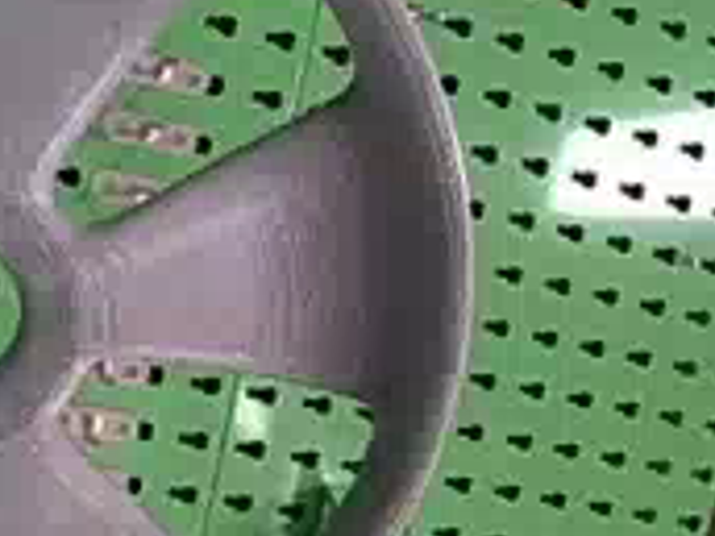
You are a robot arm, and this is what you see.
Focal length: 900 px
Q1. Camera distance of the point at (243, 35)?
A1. 75.8 cm.

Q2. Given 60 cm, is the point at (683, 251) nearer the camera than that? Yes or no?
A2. No.

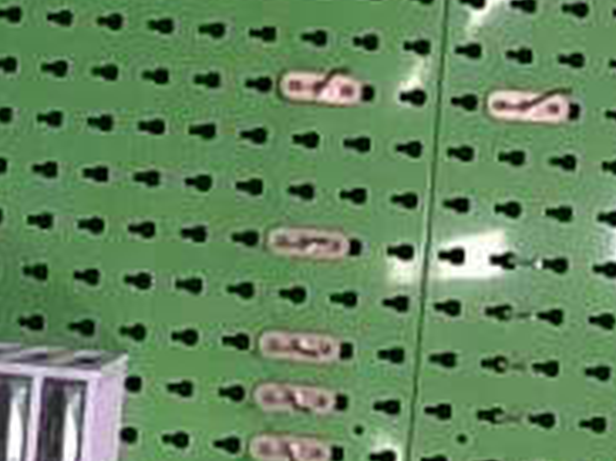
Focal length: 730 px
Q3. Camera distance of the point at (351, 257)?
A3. 70.7 cm.

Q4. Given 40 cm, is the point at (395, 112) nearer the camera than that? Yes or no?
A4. No.

